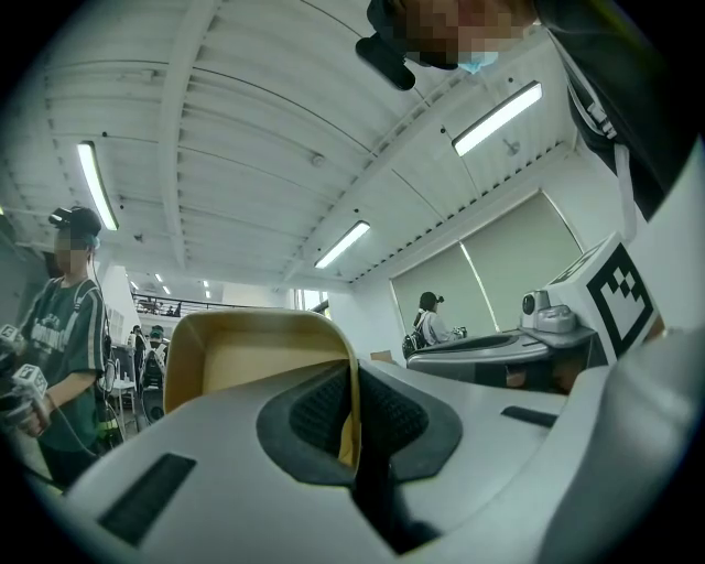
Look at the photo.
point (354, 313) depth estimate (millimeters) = 4986
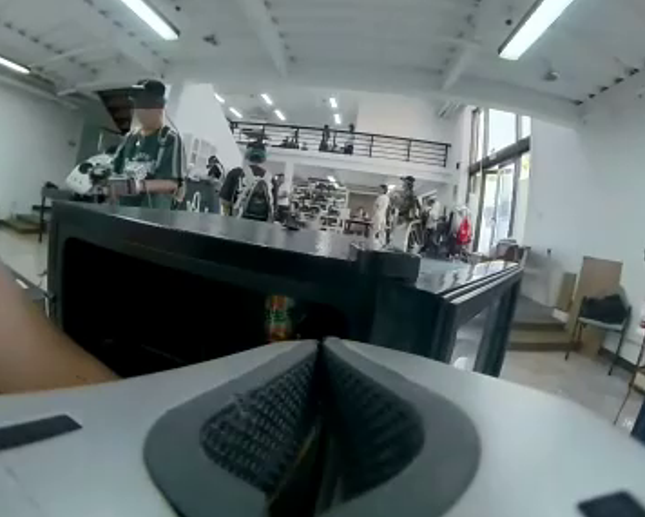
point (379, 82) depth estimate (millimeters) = 2871
